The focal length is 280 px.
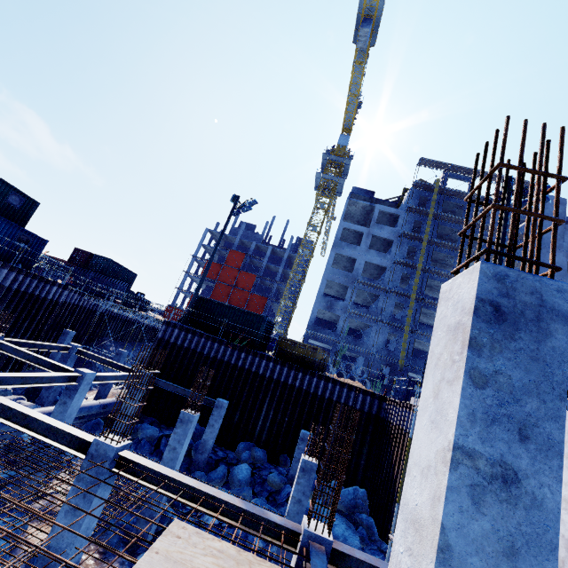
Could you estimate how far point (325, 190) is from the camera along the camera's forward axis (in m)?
55.8

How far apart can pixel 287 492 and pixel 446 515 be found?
51.0 ft

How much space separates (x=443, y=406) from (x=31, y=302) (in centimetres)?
2439

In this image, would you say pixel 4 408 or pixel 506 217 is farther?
pixel 506 217

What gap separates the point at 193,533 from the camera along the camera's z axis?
4648mm

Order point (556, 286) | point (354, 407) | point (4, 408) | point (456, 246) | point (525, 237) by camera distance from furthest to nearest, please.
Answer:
1. point (456, 246)
2. point (354, 407)
3. point (4, 408)
4. point (525, 237)
5. point (556, 286)

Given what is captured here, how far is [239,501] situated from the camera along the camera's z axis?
245 inches

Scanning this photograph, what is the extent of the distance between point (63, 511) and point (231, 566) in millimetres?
4384

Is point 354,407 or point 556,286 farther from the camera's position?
point 354,407

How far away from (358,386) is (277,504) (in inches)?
327

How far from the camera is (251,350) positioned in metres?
19.1

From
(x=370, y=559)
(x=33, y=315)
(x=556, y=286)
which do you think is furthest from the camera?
(x=33, y=315)

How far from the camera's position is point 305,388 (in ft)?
59.8

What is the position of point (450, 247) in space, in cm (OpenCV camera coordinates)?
(2128, -471, 3631)

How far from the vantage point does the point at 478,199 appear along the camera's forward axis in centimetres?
259

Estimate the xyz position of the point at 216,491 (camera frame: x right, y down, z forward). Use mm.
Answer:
(-1495, 4623, 6336)

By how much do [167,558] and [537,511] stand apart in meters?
4.64

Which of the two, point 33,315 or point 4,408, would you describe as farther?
point 33,315

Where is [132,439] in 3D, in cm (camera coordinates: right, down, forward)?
(-865, 890, 1623)

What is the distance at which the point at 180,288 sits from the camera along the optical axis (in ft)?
200

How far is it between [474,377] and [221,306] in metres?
20.8

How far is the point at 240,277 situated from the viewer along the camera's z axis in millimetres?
61062

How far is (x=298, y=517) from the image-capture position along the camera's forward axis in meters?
9.98
